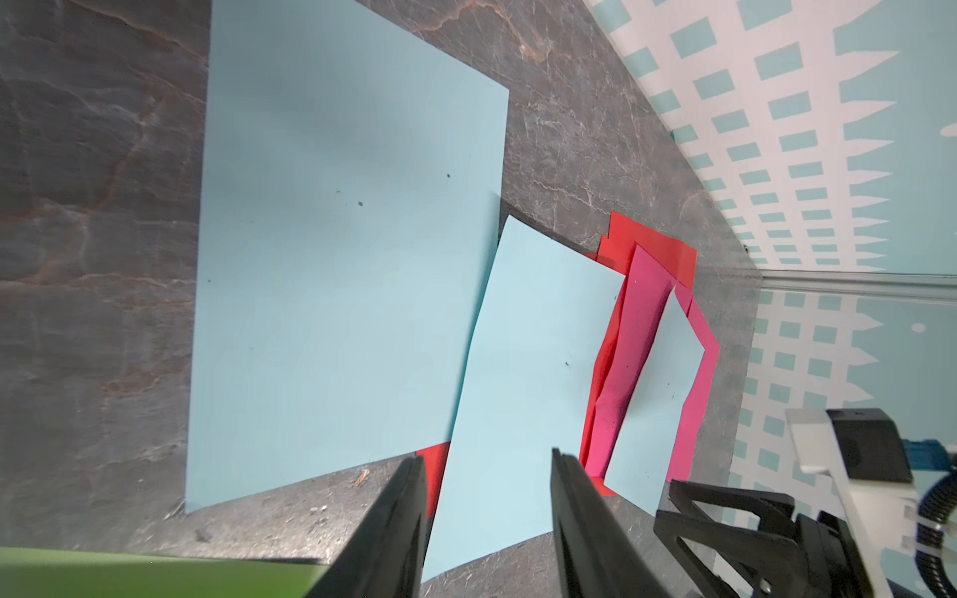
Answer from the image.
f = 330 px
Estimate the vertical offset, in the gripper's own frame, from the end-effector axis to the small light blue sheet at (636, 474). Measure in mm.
down 246 millimeters
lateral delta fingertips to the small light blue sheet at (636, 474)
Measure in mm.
right 168 millimeters
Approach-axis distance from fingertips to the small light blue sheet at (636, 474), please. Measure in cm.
17.9 centimeters
